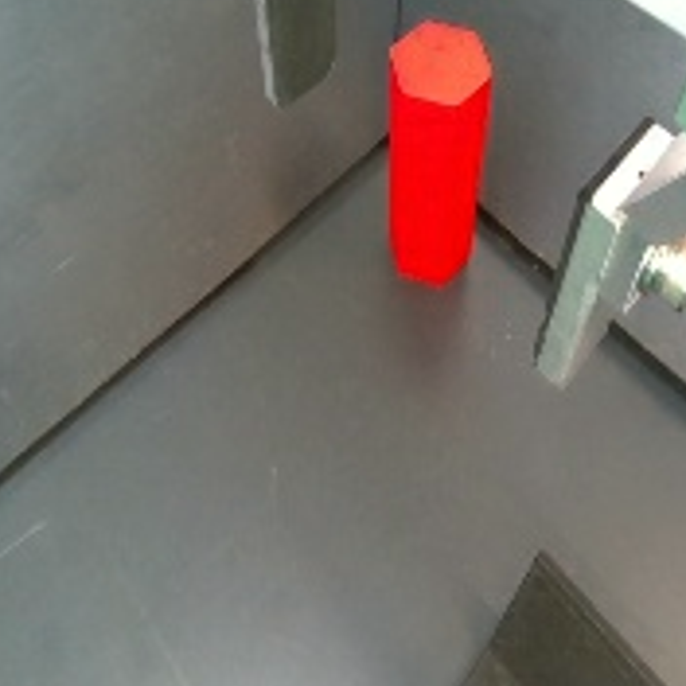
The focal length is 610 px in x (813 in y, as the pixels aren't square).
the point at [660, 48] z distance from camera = 0.312 meters
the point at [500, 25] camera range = 0.361 meters
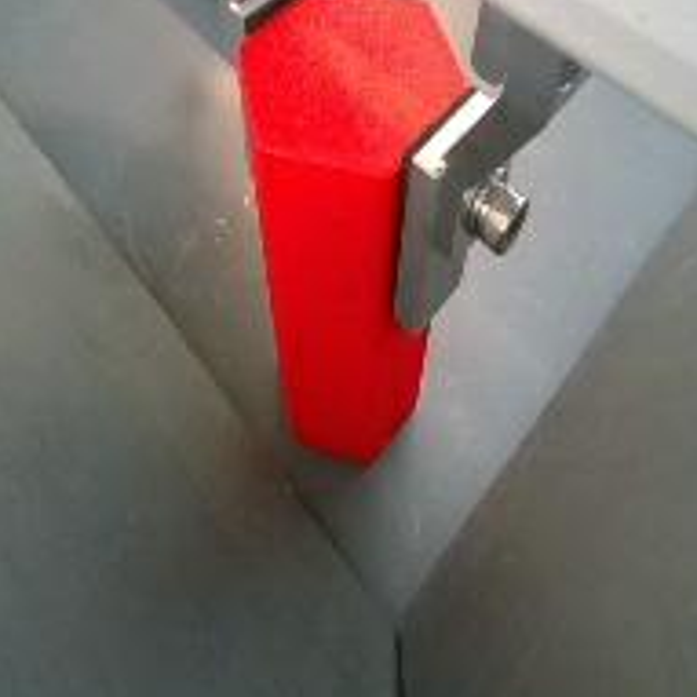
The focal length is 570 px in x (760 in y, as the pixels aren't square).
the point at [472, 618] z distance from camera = 0.149 meters
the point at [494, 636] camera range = 0.141 meters
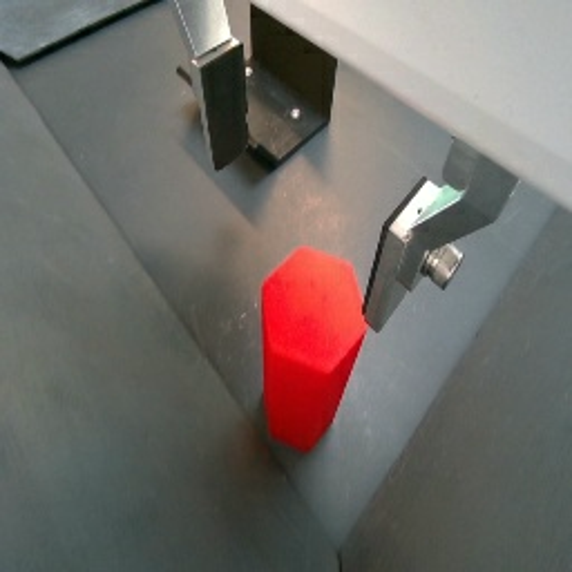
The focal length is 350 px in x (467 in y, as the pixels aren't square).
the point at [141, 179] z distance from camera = 0.331 meters
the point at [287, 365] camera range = 0.154 meters
